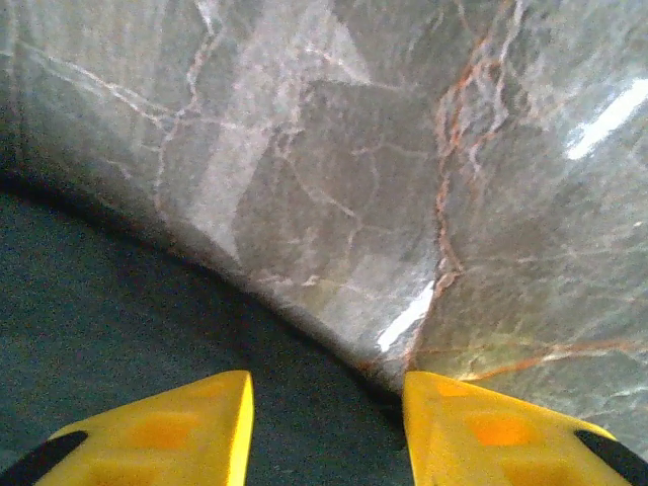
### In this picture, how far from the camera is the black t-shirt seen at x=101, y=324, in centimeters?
~8.1 centimeters.

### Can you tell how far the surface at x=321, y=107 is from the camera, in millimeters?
~61 millimeters.

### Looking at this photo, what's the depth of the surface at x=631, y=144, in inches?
~2.2 inches.

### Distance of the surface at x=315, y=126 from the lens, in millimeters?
~63 millimeters.

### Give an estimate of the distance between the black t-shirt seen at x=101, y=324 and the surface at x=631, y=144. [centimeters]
~9.8 centimeters.

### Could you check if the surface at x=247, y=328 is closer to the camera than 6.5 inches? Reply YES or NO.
YES.

